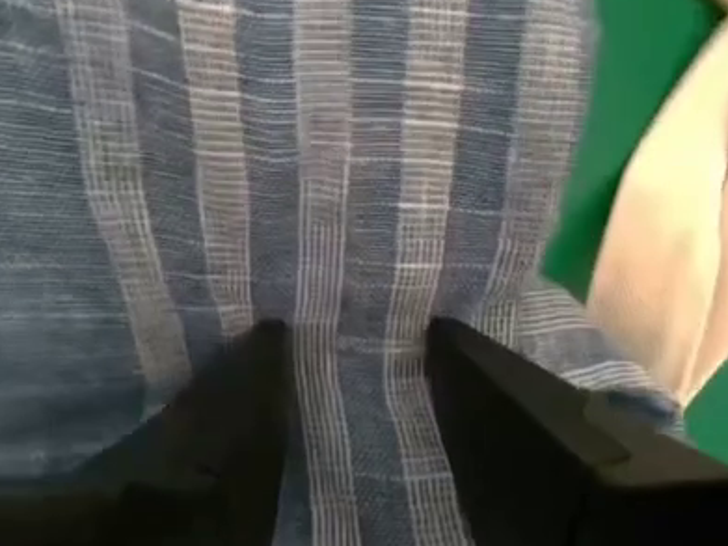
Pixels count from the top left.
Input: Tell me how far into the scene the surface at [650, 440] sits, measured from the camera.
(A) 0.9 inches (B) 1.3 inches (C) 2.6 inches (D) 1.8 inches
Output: C
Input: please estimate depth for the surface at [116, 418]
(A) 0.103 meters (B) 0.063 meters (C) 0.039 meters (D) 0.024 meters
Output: A
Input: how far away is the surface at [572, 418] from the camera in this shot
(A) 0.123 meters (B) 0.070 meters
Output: B
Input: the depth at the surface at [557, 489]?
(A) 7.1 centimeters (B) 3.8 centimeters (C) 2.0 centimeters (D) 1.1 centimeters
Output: A
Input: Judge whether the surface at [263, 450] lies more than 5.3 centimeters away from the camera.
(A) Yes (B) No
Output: A
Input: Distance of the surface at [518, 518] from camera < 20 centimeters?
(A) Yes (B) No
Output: A
